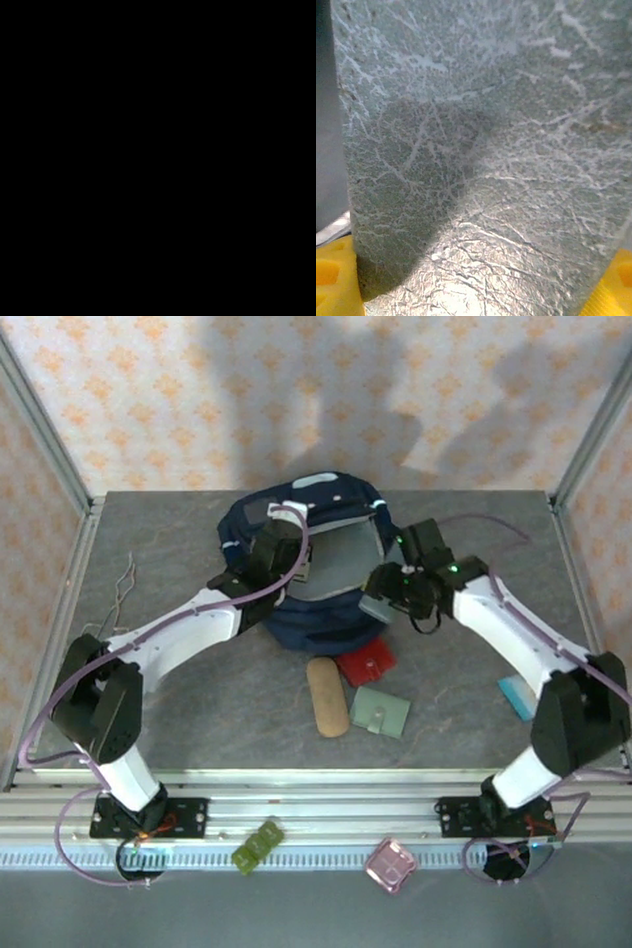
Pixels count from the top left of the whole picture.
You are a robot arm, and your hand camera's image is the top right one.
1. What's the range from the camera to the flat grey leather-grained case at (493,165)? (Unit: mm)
60 mm
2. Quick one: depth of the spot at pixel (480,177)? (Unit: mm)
62 mm
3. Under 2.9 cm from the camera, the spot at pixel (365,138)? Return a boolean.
False
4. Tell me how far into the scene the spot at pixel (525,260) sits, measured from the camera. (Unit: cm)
6.8 cm
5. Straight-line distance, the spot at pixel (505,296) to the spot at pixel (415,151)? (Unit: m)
0.049 m
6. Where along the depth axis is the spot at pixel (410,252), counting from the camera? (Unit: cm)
7.5 cm
